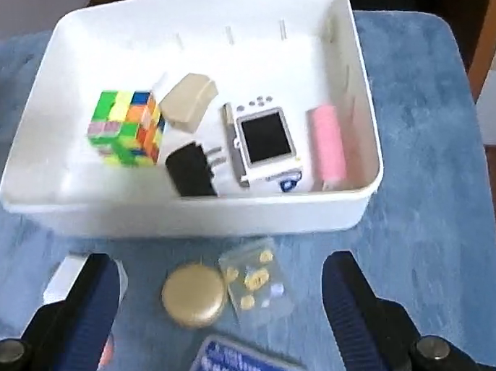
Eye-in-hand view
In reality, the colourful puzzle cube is 7.2 cm wide.
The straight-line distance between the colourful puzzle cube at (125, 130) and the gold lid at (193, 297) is 15.9 cm.
